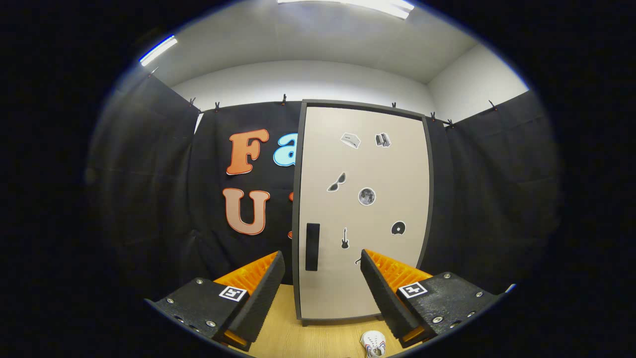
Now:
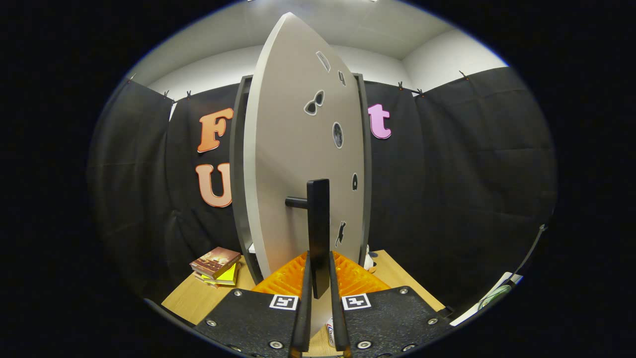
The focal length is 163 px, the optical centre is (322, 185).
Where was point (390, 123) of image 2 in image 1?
hidden
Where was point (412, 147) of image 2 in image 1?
[443, 180]
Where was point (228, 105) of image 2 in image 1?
[263, 126]
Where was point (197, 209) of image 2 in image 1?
[220, 232]
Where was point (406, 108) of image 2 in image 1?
[438, 139]
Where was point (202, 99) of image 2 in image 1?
[233, 114]
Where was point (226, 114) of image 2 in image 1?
[260, 135]
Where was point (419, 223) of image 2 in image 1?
[444, 254]
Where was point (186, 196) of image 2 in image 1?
[209, 217]
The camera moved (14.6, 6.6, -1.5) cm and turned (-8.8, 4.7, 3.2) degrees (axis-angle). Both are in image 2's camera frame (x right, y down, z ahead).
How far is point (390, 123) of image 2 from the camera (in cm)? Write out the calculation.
Same point in image 1: hidden, so can't triangulate
Depth by eye ≈ 93.5 cm
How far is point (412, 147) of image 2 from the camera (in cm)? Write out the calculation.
Same point in image 1: (443, 180)
Lens distortion: too large to triangulate
Depth by eye ≈ 94.2 cm
